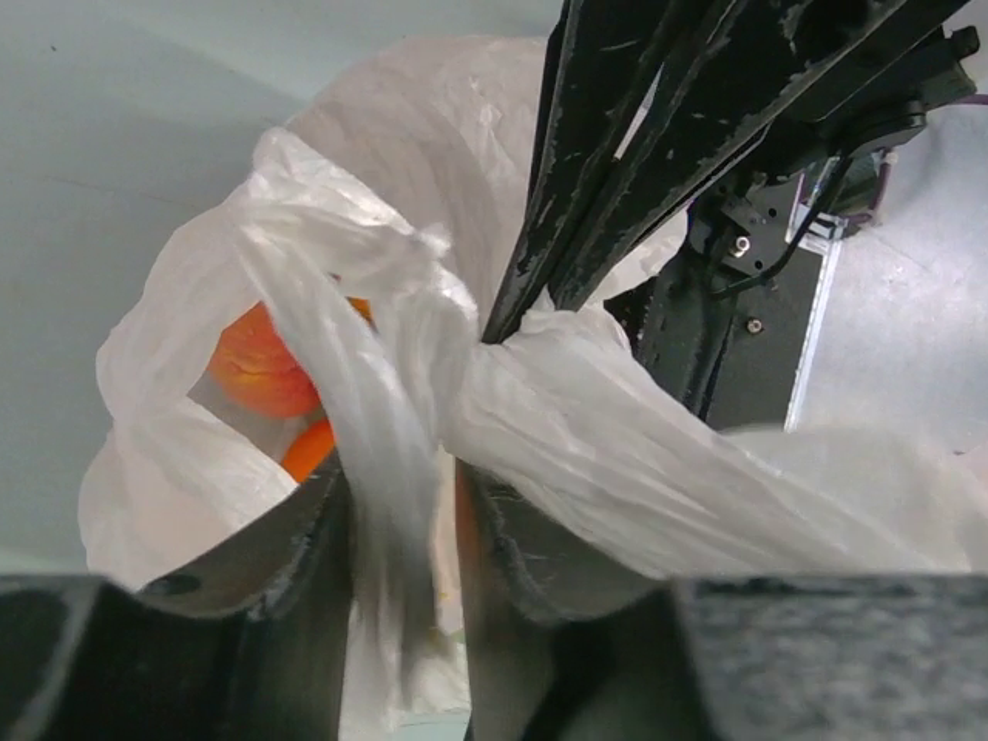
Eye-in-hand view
Question: Which side of the fingers is the bag at (314, 212) on, and how far over? In inches, please.
Answer: left: 0.7 inches

Question: The bag at (314, 212): how far in front of the fingers, along the direction the hand points? In inches, please.
Answer: about 1.1 inches

Question: How should I move, left or right, to get my gripper in line with the orange fruit at (300, 451)?
Answer: left

